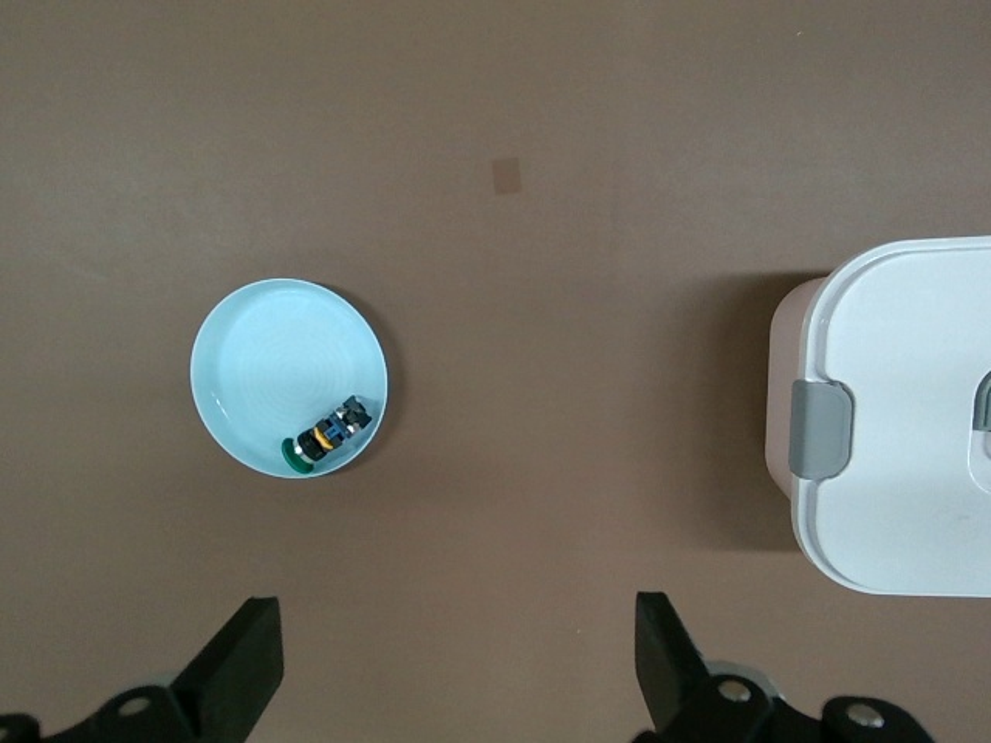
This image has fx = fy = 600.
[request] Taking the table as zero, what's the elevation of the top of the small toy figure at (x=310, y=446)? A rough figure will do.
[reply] Measured up from the table, the highest point of the small toy figure at (x=310, y=446) is at 4cm.
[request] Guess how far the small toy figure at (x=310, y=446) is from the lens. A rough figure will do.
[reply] The small toy figure at (x=310, y=446) is at a depth of 53cm.
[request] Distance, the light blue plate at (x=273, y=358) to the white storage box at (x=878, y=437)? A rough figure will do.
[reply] A string stretched from the light blue plate at (x=273, y=358) to the white storage box at (x=878, y=437) would measure 49cm.
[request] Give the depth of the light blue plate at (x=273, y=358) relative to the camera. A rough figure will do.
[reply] From the lens, the light blue plate at (x=273, y=358) is about 55cm away.
